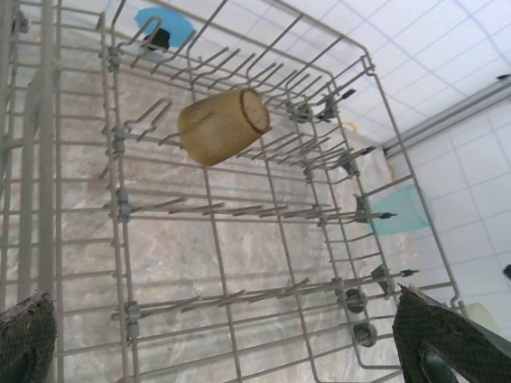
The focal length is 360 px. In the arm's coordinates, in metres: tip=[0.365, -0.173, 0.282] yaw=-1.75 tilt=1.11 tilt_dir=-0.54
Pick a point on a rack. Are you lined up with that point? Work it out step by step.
Rack: pixel (220, 284)
Spot straight below the gripper: (34, 362)
Offset right in the picture: about 0.187 m
Offset up in the picture: about 0.092 m
Picture right, in the arm's axes = (cos(yaw), sin(yaw)) = (cos(-1.75), sin(-1.75)) = (-0.178, -0.984)
Picture up, in the arm's axes = (-sin(yaw), cos(yaw)) = (0.984, -0.178)
Move = offset right * picture right + offset up * picture up = 0.187 * (-0.178, -0.984) + 0.092 * (0.984, -0.178) = (0.057, -0.200) m
New position = tip + move = (0.365, -0.173) + (0.057, -0.200) = (0.422, -0.373) m
Length of the move = sqrt(0.057^2 + (-0.200)^2) = 0.208 m
Lined up (within 0.02 m)? 0.208 >= 0.02, so no
